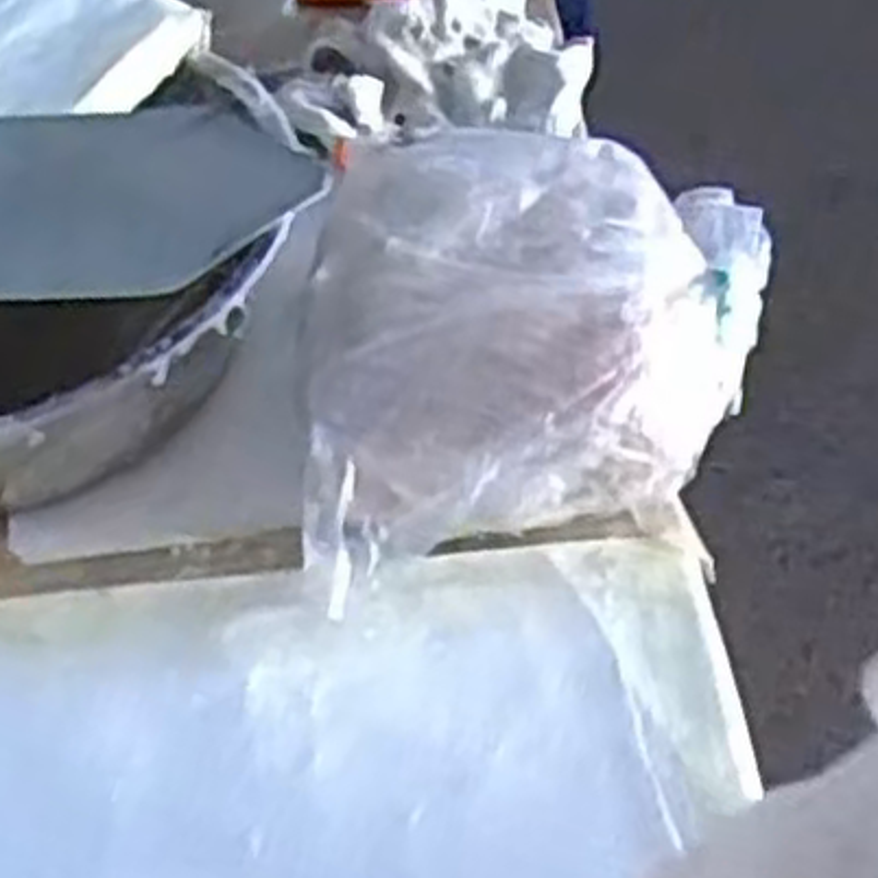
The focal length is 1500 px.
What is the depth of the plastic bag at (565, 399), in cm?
49.6
